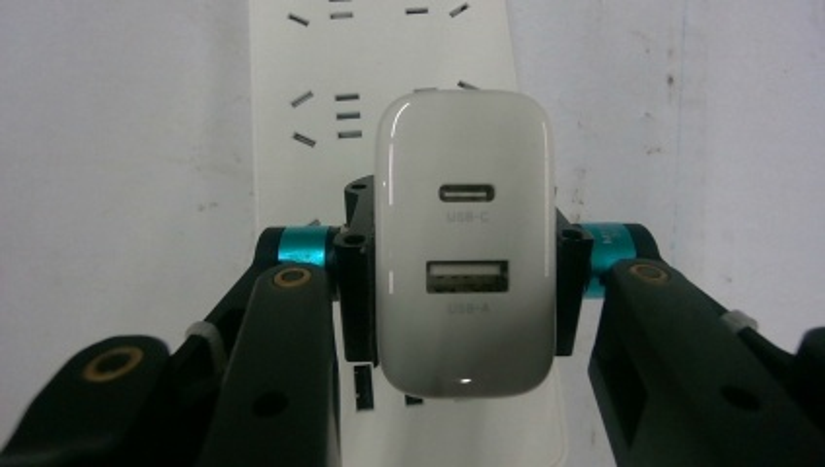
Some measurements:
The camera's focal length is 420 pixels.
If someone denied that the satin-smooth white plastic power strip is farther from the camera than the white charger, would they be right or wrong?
Wrong.
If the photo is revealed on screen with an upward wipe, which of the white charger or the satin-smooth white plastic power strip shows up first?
The white charger.
